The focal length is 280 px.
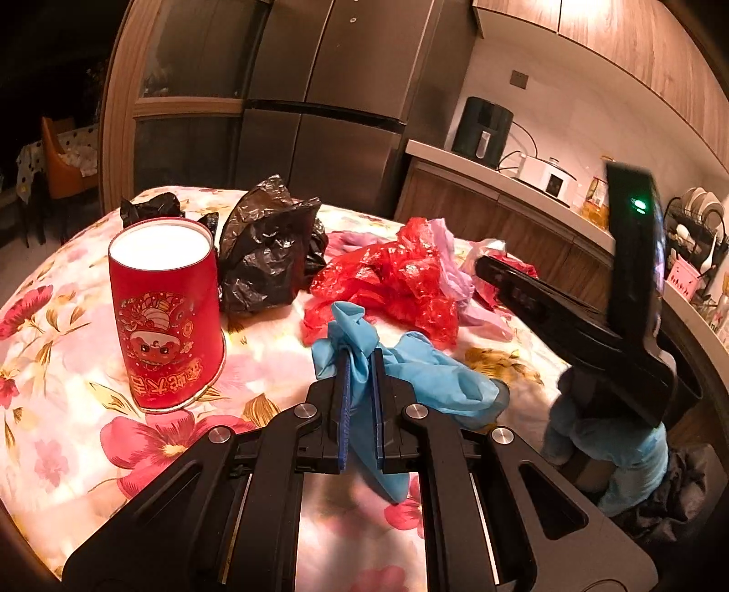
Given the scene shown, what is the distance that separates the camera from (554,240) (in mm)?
741

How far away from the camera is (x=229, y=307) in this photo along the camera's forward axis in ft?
0.559

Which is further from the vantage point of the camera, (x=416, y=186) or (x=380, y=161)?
(x=416, y=186)

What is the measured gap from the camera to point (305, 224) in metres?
0.194

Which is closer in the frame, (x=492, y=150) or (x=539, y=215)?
(x=539, y=215)

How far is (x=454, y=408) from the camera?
0.361ft

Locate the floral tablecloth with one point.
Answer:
(69, 378)

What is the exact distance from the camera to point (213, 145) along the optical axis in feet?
3.259

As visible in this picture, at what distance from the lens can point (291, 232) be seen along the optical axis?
190 mm

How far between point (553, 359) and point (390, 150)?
73.0 cm

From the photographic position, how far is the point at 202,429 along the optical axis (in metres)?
0.113

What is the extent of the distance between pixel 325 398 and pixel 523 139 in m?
1.485

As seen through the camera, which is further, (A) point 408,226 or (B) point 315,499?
(A) point 408,226

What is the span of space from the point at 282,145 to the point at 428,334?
3.209ft

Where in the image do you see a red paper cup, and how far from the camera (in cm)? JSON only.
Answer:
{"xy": [166, 309], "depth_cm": 9.4}

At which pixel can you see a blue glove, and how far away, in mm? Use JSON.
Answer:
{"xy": [428, 368], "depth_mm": 121}

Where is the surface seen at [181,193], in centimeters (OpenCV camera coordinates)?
(-29.8, -16.0, 37.0)

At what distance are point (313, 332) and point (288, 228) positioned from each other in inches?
2.96

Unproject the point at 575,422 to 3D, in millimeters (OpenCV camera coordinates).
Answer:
(116, 72, 104)

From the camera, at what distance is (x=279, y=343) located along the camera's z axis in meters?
0.183
